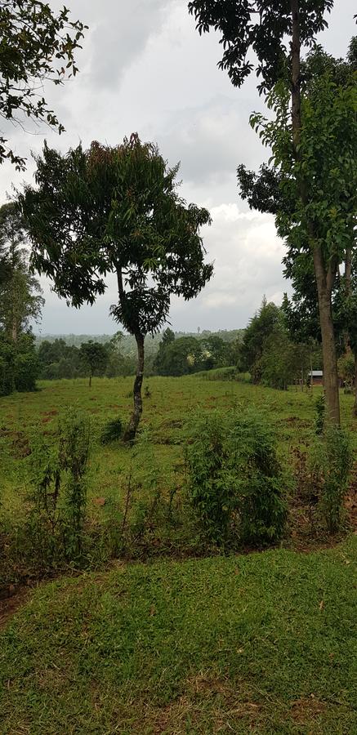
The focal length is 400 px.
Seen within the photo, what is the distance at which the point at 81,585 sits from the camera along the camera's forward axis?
318cm

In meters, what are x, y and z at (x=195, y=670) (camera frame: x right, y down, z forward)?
(0.10, 1.81, 2.38)

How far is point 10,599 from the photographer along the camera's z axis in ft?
10.1

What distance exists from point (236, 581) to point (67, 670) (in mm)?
1423

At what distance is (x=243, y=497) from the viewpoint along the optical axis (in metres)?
3.79

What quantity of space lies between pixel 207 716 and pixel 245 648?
53cm

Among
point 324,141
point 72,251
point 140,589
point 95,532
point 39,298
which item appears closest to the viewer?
point 140,589

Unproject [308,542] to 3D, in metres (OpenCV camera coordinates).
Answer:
(1.31, 1.76, 4.02)

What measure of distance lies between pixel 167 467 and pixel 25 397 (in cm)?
2145

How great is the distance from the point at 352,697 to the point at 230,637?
0.75m

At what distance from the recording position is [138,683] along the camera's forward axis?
2297 millimetres

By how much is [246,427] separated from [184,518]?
107 centimetres

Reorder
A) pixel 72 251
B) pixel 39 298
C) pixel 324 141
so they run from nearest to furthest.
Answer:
pixel 324 141, pixel 72 251, pixel 39 298

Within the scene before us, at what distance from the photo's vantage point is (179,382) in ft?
116

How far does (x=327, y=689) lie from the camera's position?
2240mm

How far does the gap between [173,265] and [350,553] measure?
752 centimetres

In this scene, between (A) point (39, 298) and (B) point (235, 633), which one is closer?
(B) point (235, 633)

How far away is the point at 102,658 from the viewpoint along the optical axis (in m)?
2.47

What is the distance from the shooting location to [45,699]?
220 cm

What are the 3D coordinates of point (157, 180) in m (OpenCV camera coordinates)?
(-0.47, -4.15, 8.84)

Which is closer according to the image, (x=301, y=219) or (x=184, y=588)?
(x=184, y=588)

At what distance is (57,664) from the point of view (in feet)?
7.96

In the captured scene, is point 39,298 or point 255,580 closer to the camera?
point 255,580
